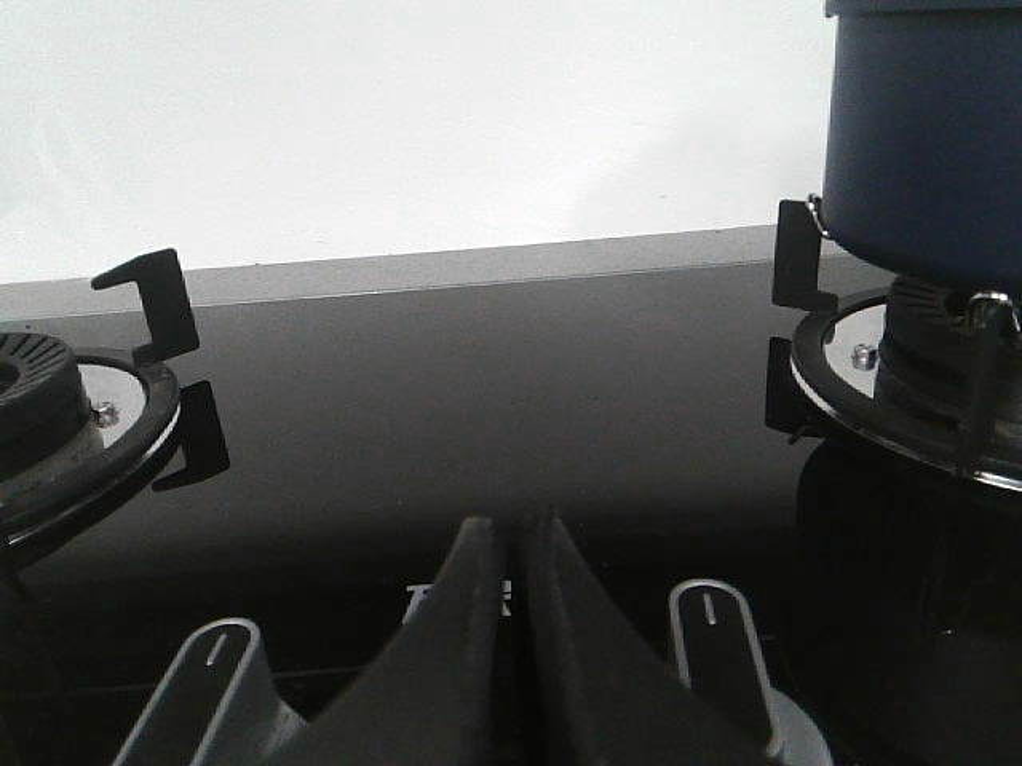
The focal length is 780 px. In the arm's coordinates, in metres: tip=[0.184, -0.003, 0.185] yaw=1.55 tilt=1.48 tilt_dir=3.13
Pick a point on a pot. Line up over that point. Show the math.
Pot: at (926, 146)
Spot straight below the gripper: below the image
Error right in the image ≈ 0.128 m
Error up in the image ≈ 0.147 m
Image right, in the arm's axes = (cos(yaw), sin(yaw)) = (cos(1.55), sin(1.55)) = (0.021, 1.000)
Image up, in the arm's axes = (-sin(yaw), cos(yaw)) = (-1.000, 0.021)
Move = error right * image right + error up * image up = 0.128 * (0.021, 1.000) + 0.147 * (-1.000, 0.021) = (-0.144, 0.131) m
New position = tip + move = (0.184, -0.003) + (-0.144, 0.131) = (0.040, 0.128) m
Length of the move = sqrt((-0.144)^2 + 0.131^2) = 0.195 m
Lined up before moving (within 0.02 m)? 0.195 >= 0.02, so no
